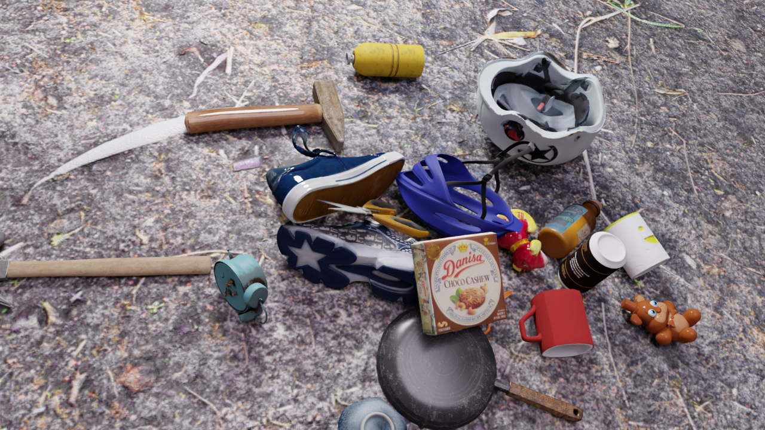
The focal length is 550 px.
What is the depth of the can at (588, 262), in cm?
99.4
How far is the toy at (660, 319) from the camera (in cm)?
101.1
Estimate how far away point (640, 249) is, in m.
1.03
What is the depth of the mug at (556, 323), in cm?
94.3
